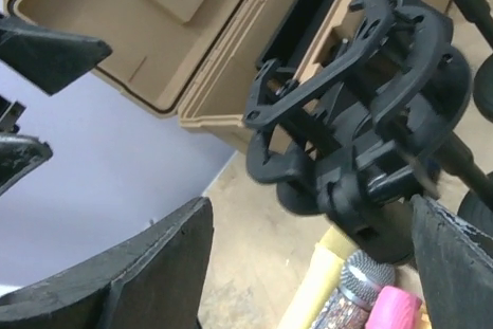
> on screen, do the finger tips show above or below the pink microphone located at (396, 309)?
Above.
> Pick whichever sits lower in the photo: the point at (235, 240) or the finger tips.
The point at (235, 240).
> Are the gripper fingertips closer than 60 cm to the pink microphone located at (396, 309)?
Yes.
